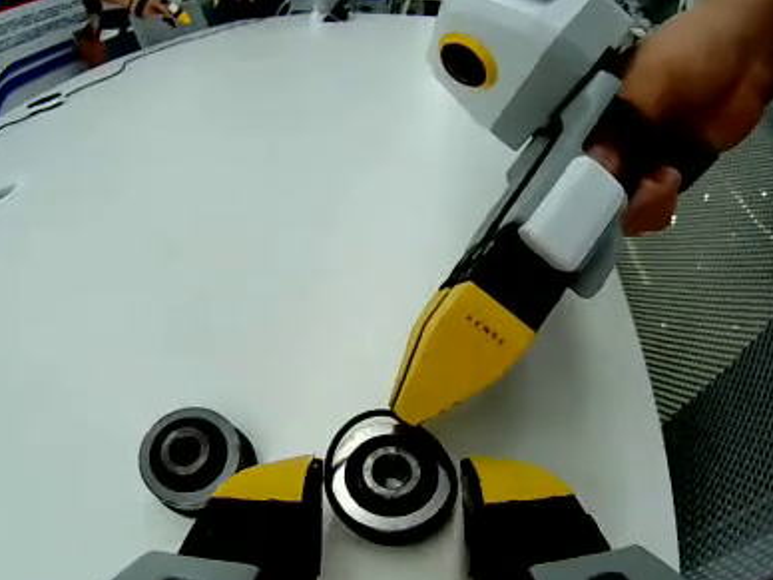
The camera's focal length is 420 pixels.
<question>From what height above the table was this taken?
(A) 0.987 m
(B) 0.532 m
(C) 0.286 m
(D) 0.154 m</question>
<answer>D</answer>
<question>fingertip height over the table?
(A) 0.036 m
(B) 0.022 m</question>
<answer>A</answer>
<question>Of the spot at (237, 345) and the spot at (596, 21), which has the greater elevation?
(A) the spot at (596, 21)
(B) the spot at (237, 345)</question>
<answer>A</answer>
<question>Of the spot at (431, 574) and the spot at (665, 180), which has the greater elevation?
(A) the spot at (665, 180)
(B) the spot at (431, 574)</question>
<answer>A</answer>
